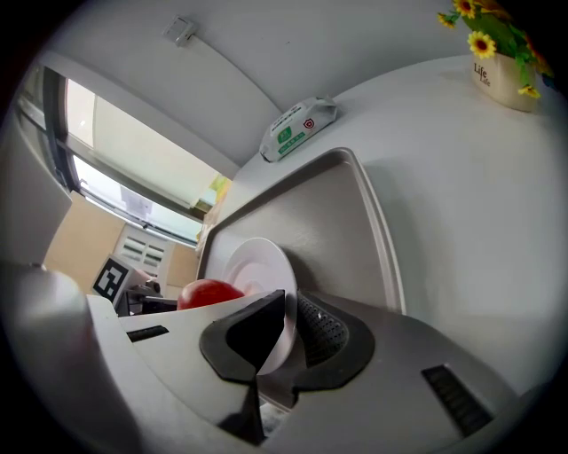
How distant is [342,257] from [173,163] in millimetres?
1239

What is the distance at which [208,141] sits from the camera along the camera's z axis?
432 millimetres

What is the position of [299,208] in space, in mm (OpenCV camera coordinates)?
(12, -24, 167)

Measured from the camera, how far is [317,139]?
0.226 metres

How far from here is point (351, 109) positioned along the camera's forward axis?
19.8 centimetres

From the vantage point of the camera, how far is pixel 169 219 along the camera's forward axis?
1.307 m

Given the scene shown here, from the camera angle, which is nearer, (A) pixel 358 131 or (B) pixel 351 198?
(B) pixel 351 198

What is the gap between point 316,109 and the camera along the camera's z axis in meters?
0.196

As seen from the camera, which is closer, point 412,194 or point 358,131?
point 412,194

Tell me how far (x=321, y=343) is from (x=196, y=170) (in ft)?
3.929

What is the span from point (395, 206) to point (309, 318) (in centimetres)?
12.2

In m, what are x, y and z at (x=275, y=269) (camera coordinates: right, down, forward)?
(-0.015, 0.042, 0.133)

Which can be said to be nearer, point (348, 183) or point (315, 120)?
point (348, 183)

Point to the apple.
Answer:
[208,292]

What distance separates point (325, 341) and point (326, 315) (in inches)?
0.78

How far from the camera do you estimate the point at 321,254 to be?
126 mm

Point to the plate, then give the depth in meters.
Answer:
(253, 267), 0.152 meters

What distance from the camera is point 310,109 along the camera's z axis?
0.195 m

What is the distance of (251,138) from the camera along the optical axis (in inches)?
17.83
